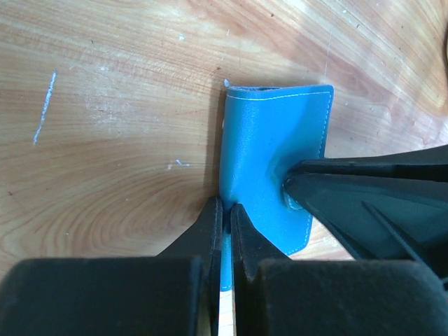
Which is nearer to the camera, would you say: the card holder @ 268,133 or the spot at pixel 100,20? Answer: spot at pixel 100,20
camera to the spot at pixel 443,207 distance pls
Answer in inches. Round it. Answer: 5
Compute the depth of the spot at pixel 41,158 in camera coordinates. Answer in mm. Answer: 97
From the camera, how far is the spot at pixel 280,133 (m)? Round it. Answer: 0.15
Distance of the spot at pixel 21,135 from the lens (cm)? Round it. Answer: 9
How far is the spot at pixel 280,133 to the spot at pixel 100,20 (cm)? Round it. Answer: 9
